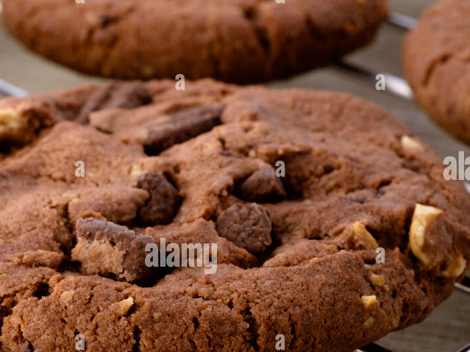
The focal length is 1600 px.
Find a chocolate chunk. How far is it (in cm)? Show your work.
Pixel: (112, 251)
Endpoints: (76, 233), (157, 273)
Span in pixels = √((157 − 76)² + (273 − 233)²) = 90 px
Actual span ≈ 1.3 cm
Distance = focal length × actual span / span in pixels = 1600 × 1.3 / 90 = 23.1 cm
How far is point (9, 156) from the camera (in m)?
0.26
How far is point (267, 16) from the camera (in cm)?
31.3
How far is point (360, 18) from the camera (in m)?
0.32
